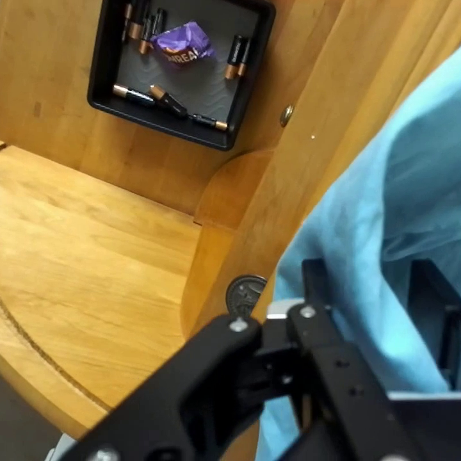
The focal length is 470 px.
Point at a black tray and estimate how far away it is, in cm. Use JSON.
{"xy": [161, 125], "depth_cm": 56.2}
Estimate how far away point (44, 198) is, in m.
0.53
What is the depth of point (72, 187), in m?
0.58
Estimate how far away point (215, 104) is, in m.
0.58
